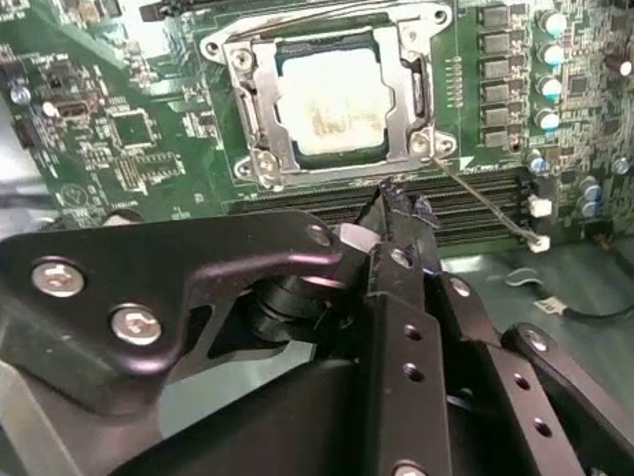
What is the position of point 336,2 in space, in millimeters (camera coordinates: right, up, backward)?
(8, 93, -216)

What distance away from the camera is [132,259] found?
8.2cm

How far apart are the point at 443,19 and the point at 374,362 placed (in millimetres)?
180

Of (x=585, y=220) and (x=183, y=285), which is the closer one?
(x=183, y=285)

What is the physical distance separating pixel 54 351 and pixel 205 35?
0.188m

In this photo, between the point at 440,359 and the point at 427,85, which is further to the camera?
the point at 427,85

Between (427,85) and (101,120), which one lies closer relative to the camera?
(427,85)

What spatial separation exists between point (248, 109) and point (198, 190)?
5.2 centimetres

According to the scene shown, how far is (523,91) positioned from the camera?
231 millimetres

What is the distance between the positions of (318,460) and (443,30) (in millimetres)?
196

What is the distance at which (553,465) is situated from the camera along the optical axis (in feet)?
0.237

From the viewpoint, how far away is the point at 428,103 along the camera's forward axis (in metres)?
0.231

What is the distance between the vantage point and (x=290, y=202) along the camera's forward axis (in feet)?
0.874

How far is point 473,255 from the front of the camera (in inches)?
10.98

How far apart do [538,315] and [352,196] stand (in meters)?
0.102

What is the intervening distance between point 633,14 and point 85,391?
0.239 m

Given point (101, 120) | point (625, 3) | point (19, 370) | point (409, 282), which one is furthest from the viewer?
point (101, 120)

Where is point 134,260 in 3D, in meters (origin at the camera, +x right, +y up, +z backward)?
(-0.027, -0.003, -0.082)

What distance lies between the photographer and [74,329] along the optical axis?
67 millimetres

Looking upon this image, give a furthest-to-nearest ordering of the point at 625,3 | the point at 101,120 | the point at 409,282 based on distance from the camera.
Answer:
the point at 101,120 > the point at 625,3 > the point at 409,282

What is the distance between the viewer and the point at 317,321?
0.113 metres

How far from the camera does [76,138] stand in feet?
0.839

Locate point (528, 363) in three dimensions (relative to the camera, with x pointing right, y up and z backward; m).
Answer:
(0.039, -0.023, -0.098)
